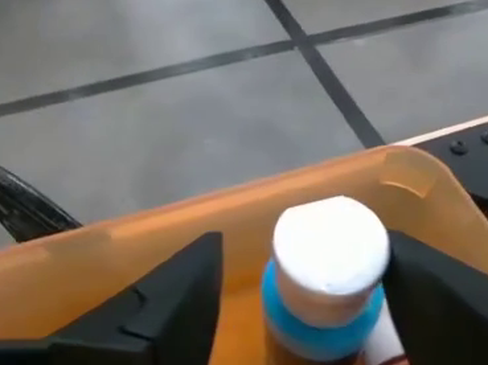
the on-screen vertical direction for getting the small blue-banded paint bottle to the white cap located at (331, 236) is up
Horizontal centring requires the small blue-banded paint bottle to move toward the left.
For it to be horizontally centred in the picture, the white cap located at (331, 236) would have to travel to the left.
